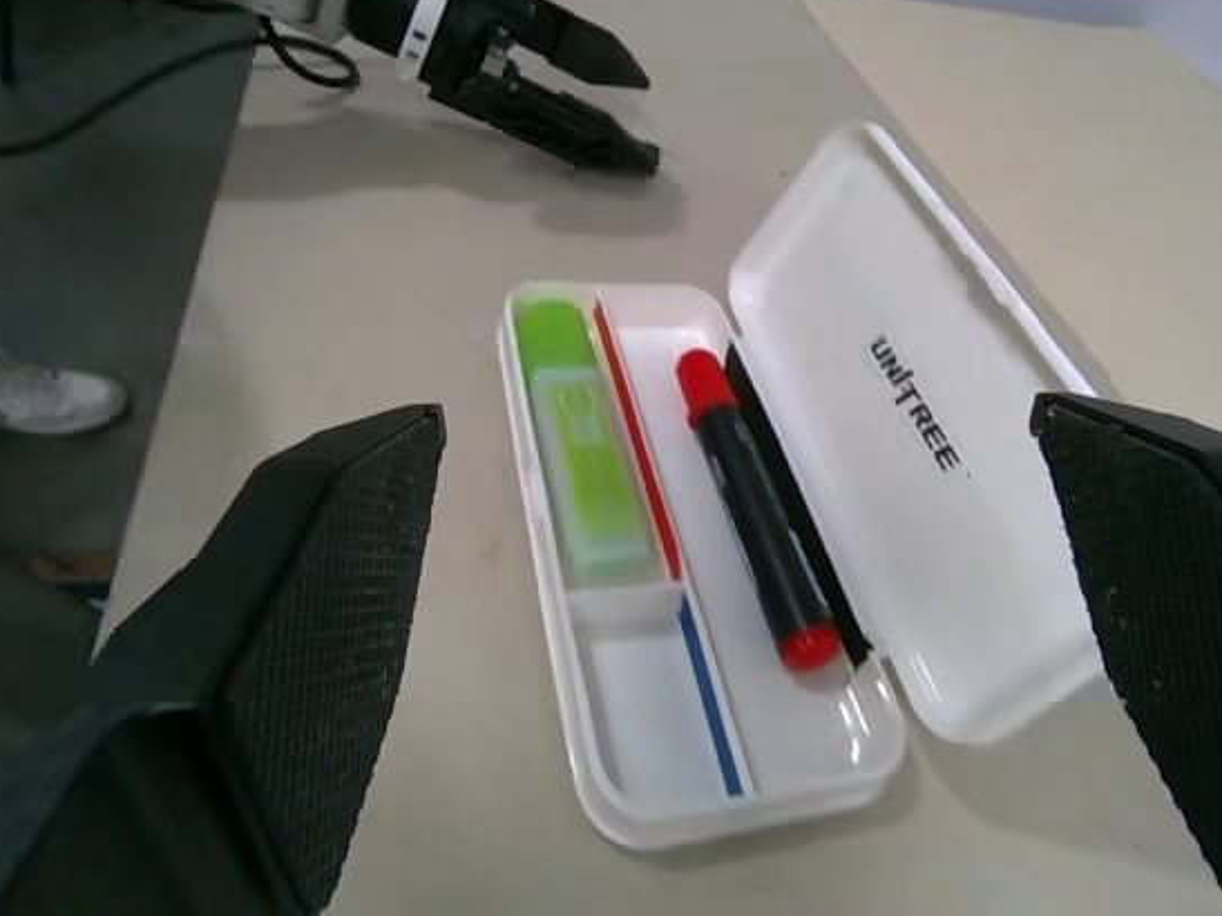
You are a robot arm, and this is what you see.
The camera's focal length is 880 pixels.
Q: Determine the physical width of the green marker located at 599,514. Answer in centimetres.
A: About 2.4 centimetres, judging by the image.
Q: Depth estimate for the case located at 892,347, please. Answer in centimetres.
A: Around 27.6 centimetres.
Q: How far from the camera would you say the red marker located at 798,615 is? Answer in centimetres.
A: Depth: 23.9 centimetres.
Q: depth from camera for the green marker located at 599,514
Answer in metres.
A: Estimated at 0.262 metres.
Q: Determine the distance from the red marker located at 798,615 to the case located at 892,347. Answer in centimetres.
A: The distance is about 9.0 centimetres.
